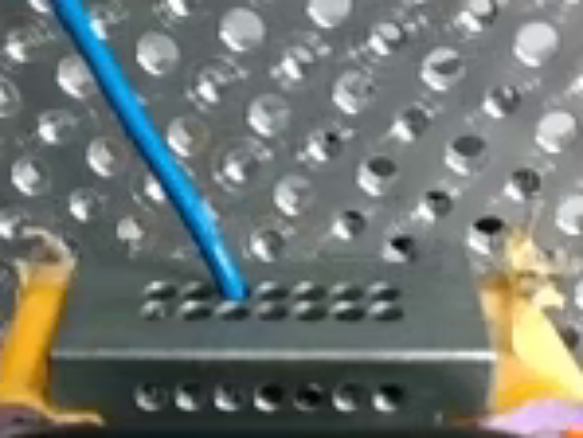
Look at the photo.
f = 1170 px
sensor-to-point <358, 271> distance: 12.5 cm.
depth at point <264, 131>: 26.6 cm.
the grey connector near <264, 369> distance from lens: 11.3 cm.
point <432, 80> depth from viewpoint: 25.6 cm.
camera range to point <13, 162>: 27.8 cm.
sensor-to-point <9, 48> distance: 26.8 cm.
